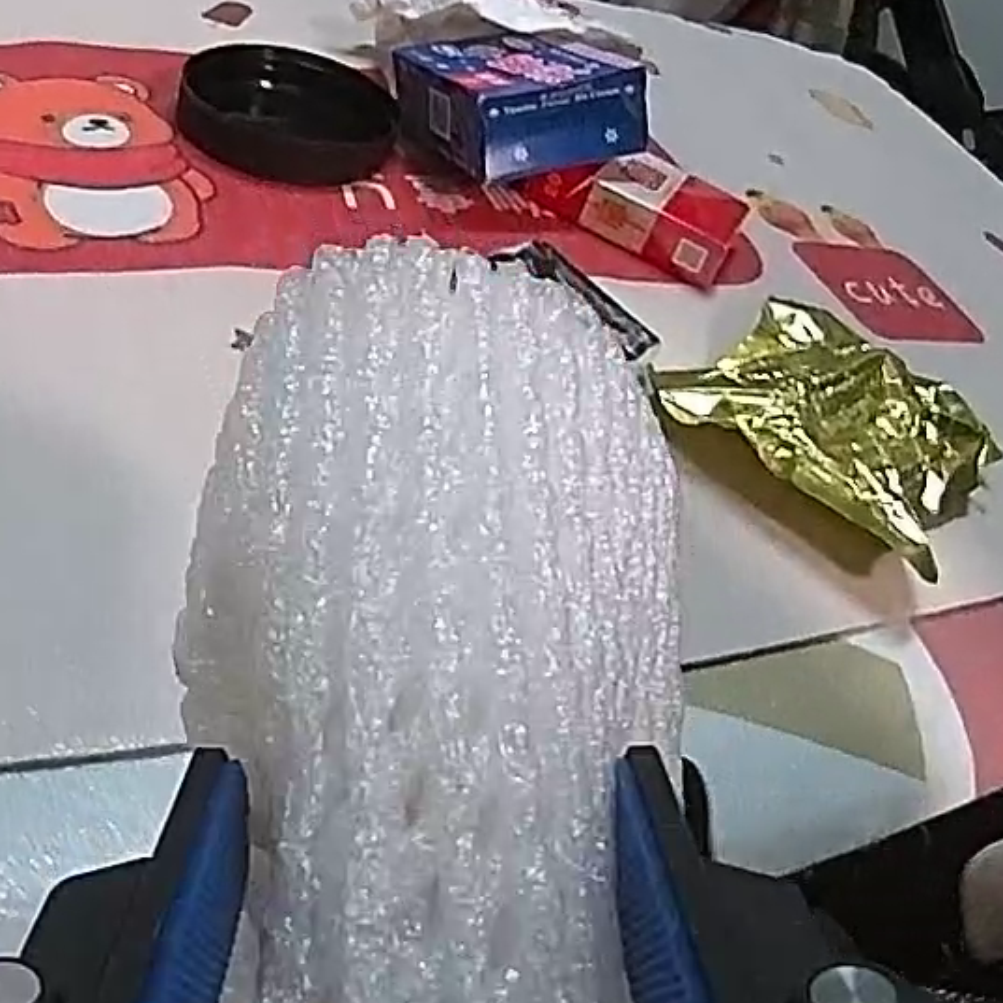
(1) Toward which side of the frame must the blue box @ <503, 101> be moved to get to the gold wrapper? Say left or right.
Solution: right
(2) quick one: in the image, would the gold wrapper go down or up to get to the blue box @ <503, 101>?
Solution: up
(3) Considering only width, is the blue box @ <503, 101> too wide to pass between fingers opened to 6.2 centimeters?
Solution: yes
